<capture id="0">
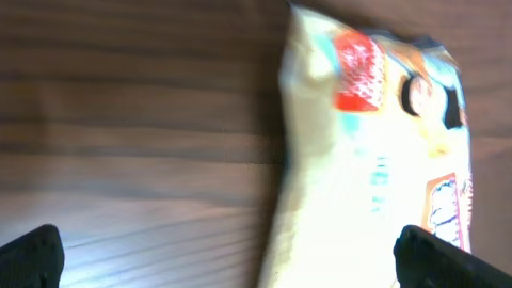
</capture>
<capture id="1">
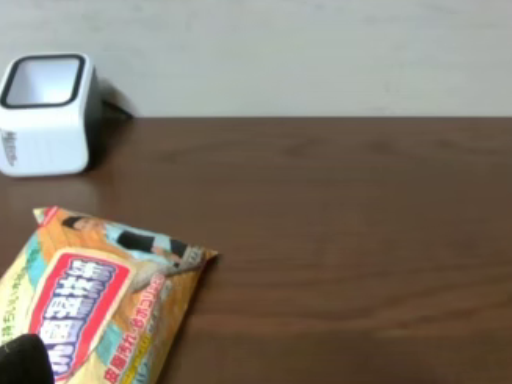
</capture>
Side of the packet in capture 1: left.
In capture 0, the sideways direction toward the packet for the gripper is right.
